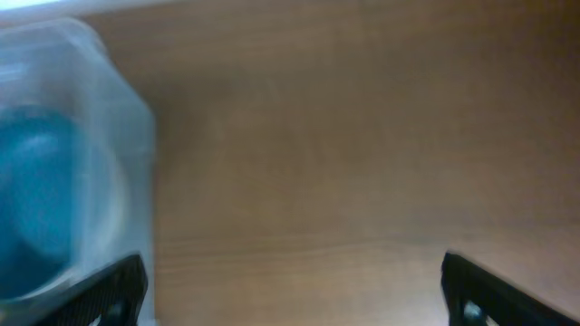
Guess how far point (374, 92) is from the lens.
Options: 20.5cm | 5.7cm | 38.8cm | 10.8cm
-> 38.8cm
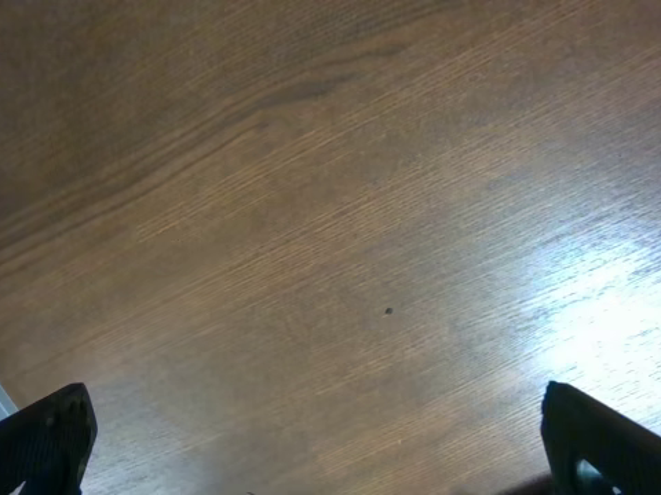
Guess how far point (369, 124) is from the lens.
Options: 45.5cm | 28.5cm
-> 28.5cm
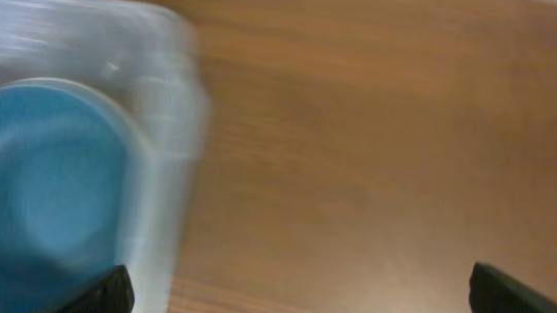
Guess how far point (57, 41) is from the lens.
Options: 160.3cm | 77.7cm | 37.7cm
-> 37.7cm
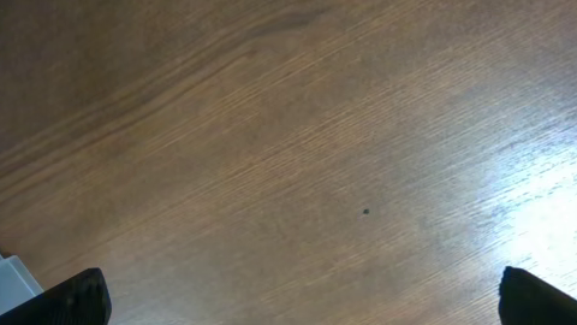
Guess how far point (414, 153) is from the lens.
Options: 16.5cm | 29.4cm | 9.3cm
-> 29.4cm
